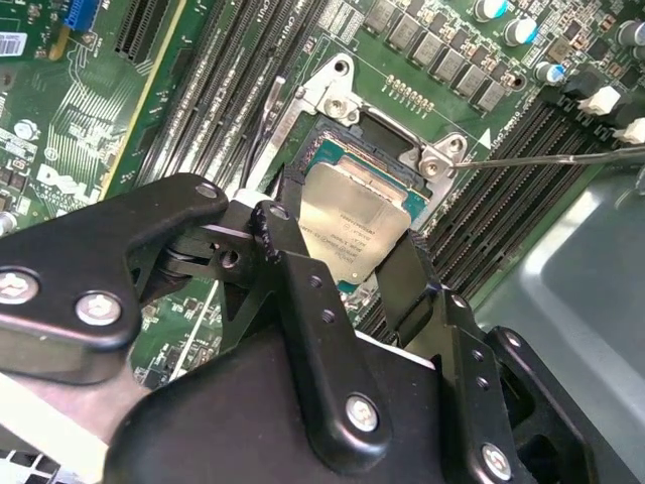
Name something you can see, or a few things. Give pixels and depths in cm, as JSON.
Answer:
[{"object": "cpu", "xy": [356, 230], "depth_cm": 15.2}]

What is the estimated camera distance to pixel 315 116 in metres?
0.158

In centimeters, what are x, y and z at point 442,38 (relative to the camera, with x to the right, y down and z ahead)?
(4.6, -7.5, 14.8)

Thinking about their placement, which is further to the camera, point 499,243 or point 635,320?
point 499,243

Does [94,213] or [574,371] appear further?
[574,371]

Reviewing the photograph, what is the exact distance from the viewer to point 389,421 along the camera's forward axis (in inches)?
2.54

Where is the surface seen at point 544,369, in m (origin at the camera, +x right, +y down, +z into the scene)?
(0.062, 0.036, 0.109)

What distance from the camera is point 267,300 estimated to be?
92 mm

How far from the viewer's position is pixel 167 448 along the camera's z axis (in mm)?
52

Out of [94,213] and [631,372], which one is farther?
[631,372]

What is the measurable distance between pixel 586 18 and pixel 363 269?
12.7 cm

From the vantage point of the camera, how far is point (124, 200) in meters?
0.087

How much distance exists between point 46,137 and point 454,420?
176mm

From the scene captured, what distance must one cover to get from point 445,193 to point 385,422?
0.422ft

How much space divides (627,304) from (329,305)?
0.125 m

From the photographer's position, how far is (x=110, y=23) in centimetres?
14.2

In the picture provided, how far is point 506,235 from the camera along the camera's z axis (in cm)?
18.4

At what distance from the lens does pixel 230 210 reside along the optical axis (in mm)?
114
